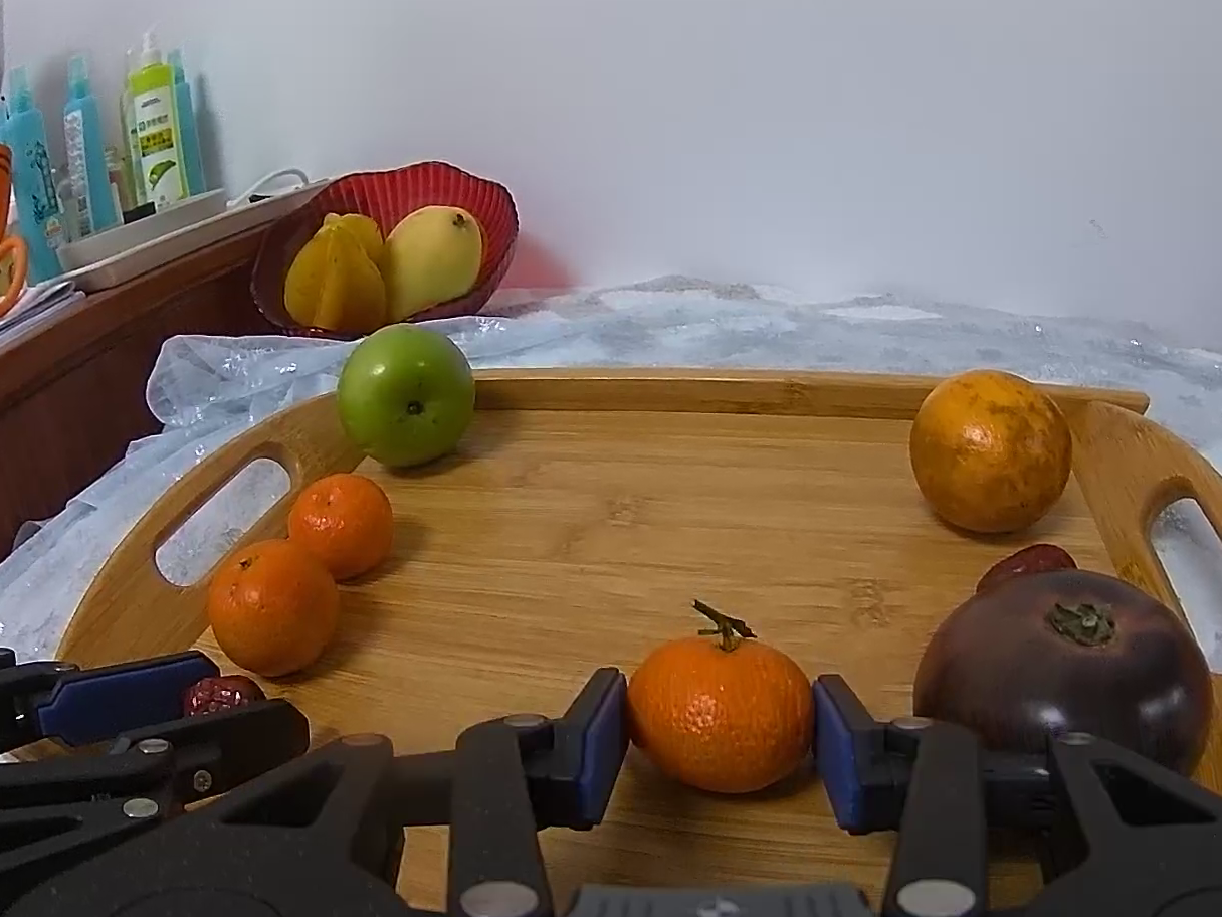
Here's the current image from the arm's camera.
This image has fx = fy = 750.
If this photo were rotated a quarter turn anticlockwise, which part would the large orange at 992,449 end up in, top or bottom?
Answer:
Top
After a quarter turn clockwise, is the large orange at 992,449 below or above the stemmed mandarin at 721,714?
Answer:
Below
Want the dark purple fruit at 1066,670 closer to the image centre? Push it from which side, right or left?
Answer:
Right
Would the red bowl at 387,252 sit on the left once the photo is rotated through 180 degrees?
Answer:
No
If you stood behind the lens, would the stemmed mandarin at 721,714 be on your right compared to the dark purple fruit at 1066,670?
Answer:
No
